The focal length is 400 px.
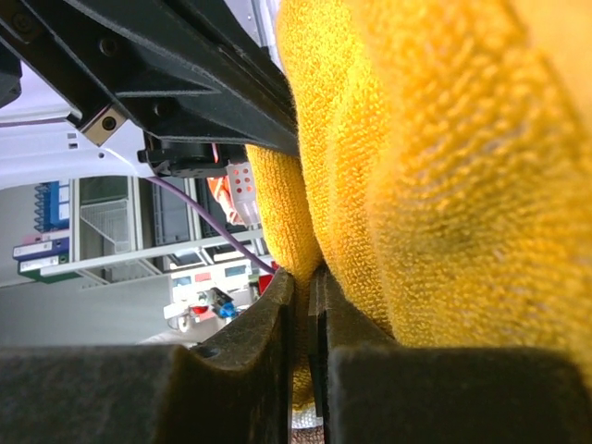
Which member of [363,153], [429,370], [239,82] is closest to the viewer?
[429,370]

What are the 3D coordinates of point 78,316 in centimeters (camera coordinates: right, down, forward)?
(-135.8, 59.4, 259.1)

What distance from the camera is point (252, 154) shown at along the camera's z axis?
0.15m

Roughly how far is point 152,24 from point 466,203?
0.11m

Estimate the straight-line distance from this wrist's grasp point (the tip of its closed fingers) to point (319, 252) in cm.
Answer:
1.4

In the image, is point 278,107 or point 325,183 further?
point 278,107

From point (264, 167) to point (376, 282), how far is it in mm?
67

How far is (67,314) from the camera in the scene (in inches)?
102.37

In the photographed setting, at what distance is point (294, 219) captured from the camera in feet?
0.46

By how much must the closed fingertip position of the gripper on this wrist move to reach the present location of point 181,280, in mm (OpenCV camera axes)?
(-726, 355, 2458)

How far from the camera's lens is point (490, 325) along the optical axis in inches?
2.61

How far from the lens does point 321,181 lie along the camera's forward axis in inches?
4.39

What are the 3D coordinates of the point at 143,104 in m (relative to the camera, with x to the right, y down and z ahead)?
(-0.062, -0.048, 0.168)

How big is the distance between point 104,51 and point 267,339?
0.413 feet

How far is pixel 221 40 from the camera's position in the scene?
0.13 m

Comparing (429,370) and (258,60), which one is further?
(258,60)

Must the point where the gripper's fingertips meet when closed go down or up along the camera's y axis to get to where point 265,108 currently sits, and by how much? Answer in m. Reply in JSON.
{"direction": "up", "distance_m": 0.056}

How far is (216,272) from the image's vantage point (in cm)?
263.0

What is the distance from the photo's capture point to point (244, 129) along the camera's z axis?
0.15 meters

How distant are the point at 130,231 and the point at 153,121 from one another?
2220 mm

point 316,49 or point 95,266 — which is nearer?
point 316,49

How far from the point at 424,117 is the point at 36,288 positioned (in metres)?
3.11

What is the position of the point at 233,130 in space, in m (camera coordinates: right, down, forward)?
(-0.023, -0.034, 0.153)

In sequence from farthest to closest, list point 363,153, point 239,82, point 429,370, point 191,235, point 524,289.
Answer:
point 191,235
point 239,82
point 363,153
point 524,289
point 429,370

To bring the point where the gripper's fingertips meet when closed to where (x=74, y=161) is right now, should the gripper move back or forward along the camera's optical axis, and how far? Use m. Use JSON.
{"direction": "forward", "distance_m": 0.271}

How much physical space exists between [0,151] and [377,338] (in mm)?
449

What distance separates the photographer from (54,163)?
0.42 m
